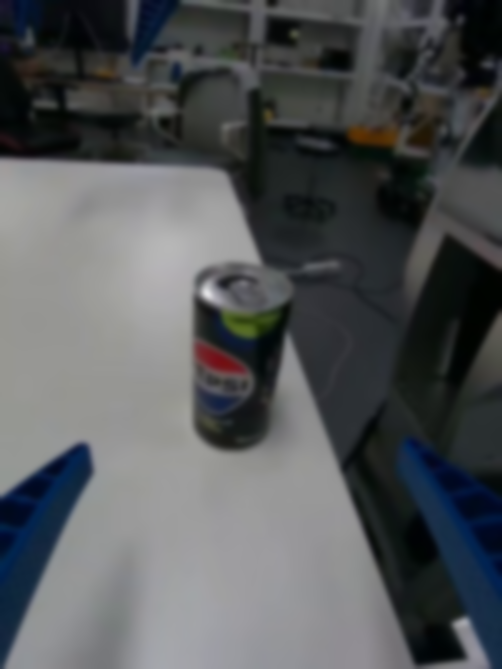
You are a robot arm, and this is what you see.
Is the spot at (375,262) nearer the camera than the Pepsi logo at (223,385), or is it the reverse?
The Pepsi logo at (223,385)
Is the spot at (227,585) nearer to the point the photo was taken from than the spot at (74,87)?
Yes
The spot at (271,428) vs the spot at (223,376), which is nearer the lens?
The spot at (223,376)
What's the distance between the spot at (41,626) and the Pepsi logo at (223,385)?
13.1 centimeters
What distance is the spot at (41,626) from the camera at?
17.2 centimeters
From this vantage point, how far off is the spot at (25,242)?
47.0 centimeters
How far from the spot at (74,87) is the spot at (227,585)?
309.7 centimeters
